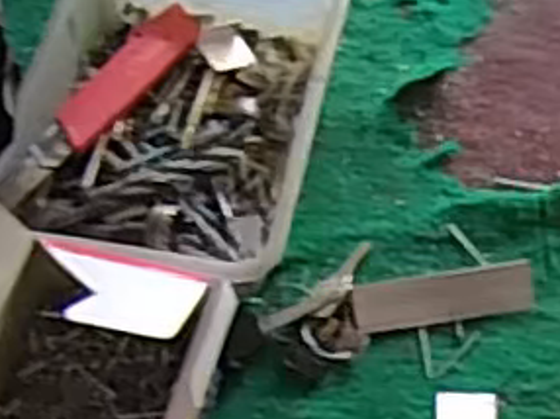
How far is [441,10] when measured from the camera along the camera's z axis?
2.581ft

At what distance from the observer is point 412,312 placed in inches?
25.68

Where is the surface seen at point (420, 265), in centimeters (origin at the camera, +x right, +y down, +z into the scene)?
(7.6, 3.0, 67.3)

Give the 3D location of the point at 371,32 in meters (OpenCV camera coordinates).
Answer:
(0.057, -0.110, 0.781)

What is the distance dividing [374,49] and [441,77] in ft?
0.150

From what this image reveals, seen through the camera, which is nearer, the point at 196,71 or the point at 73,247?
the point at 73,247

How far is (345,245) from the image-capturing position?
27.10 inches

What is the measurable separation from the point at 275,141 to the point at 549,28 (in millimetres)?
191

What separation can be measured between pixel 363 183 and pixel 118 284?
0.194 m

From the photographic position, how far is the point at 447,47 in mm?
769

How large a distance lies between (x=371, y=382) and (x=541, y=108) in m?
0.211

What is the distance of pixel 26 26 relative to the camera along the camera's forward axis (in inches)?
31.94

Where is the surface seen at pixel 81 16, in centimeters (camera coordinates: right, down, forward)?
(-11.8, -11.3, 74.3)

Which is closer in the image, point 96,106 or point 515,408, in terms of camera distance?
point 515,408

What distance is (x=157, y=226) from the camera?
2.133 ft

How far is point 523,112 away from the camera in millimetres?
737

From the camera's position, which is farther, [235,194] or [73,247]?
[235,194]

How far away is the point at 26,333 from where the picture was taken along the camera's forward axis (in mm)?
603

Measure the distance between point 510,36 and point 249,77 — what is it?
16.7cm

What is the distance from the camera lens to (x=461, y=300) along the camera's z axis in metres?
0.654

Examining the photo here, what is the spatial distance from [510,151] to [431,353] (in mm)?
143
